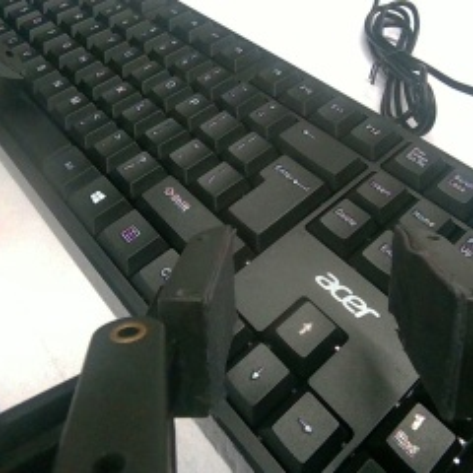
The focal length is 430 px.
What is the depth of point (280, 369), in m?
0.12
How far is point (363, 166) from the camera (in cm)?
16.3
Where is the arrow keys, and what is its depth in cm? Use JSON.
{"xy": [306, 328], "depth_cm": 12.7}
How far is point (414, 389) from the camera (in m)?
0.12
